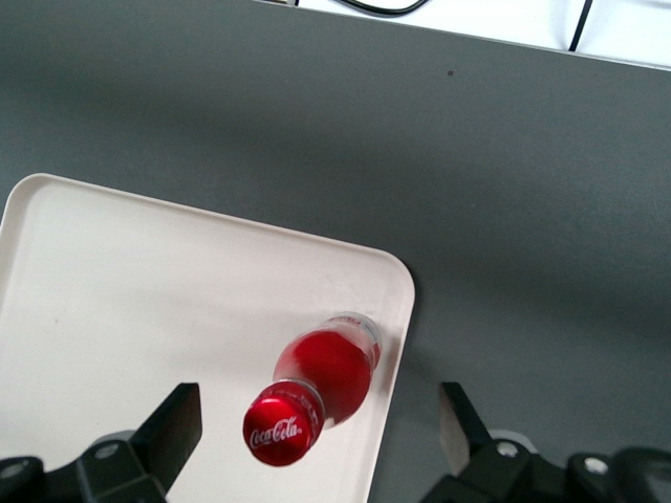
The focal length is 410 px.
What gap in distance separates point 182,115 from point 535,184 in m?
0.30

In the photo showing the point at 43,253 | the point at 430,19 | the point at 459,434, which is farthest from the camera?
the point at 43,253

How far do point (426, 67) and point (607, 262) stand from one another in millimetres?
210

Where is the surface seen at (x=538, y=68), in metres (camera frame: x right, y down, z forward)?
(0.159, -0.147, 0.321)

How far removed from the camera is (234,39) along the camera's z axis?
1.170 ft

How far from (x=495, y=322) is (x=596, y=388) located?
0.09 metres

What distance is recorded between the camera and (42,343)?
0.36 m

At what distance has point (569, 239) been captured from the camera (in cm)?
31.0

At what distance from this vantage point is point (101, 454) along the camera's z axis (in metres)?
0.09

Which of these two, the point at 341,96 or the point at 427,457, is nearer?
the point at 427,457

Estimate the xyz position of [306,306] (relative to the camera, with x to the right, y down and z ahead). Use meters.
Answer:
(-0.028, 0.045, 0.334)

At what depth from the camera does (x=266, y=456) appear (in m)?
0.15

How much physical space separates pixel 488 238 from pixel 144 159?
0.30 meters

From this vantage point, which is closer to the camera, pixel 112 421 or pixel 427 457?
pixel 427 457

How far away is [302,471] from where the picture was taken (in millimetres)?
327

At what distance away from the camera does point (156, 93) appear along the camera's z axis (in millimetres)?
363

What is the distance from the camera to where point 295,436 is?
149 mm

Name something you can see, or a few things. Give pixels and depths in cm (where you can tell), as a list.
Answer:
- cream-white tray [126,292]: 35.6 cm
- coke bottle [320,389]
